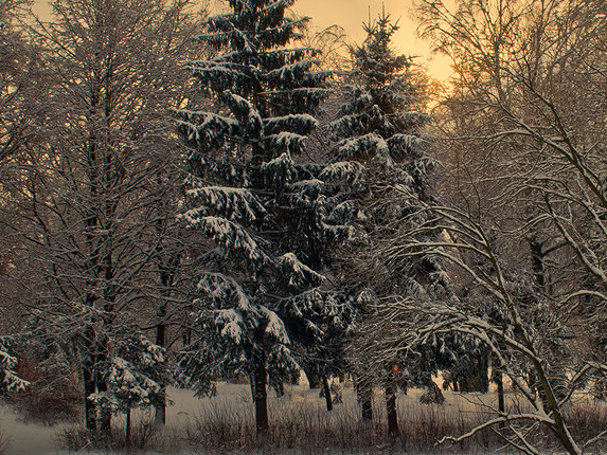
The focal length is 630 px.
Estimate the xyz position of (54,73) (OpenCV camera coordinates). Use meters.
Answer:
(-6.65, -4.13, 18.74)

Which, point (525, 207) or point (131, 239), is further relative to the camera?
point (131, 239)

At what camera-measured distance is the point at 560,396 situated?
905 centimetres

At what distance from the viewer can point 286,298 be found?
56.0 feet

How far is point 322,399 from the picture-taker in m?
26.6

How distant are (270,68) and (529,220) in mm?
10622

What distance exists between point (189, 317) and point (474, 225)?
10.9 metres

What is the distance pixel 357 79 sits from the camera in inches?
715

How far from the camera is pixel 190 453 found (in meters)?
16.3

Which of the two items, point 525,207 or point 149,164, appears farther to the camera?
point 149,164

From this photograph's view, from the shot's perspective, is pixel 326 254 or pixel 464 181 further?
pixel 326 254

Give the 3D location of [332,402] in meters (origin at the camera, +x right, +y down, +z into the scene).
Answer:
(1.12, 6.69, 23.56)

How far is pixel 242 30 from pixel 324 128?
3.52 m

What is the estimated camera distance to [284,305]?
1731 centimetres

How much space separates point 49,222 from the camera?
19.7 meters

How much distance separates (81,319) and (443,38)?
11.7 m

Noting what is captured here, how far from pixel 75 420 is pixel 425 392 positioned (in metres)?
12.5

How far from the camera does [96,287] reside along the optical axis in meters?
17.6

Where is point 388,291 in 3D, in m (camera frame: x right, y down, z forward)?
(2.28, 1.71, 16.49)

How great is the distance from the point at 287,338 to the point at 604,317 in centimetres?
855

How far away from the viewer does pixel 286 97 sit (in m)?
18.3
